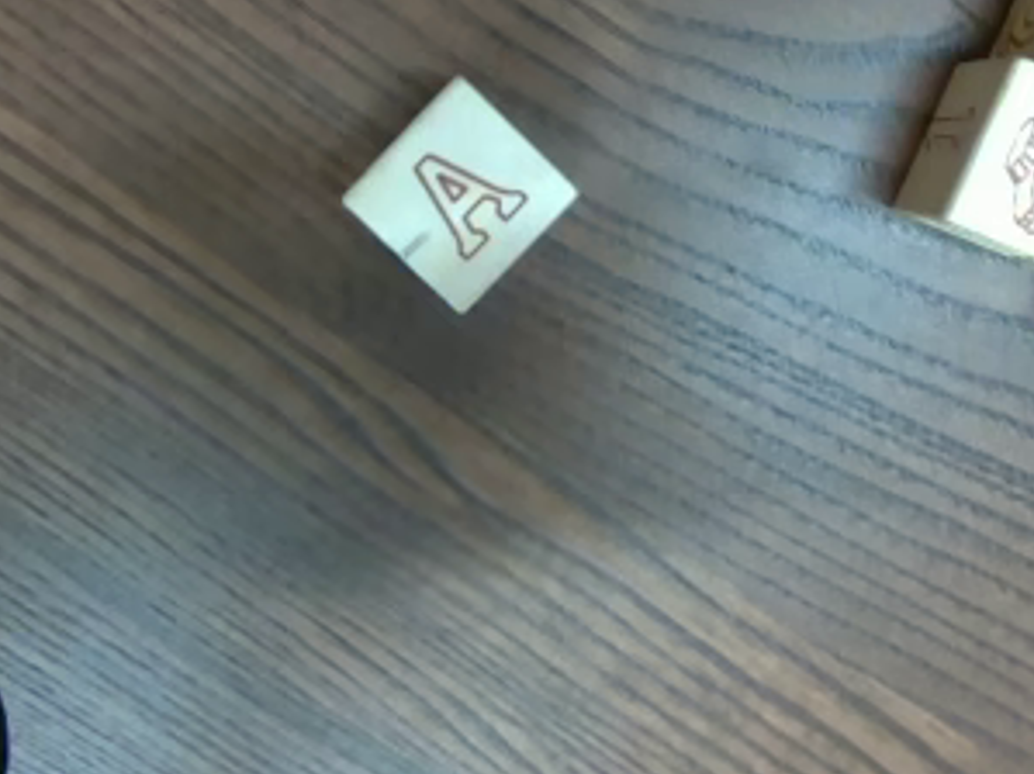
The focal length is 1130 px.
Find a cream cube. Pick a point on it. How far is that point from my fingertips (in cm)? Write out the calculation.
Where the fingertips would meet: pixel (501, 744), depth ≈ 9.5 cm
Cream cube: pixel (458, 198), depth ≈ 19.4 cm
Ahead = object depth - fingertip depth = 19.4 - 9.5 = 9.9 cm
Right of the fingertips ≈ -0.8 cm
Down from the fingertips ≈ -5.9 cm
Straight-line distance = sqrt(ahead^2 + right^2 + down^2) = sqrt(9.9^2 + (-0.8)^2 + (-5.9)^2) = 11.6 cm
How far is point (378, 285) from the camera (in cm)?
22.6
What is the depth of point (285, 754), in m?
0.25
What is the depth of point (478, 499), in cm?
23.5
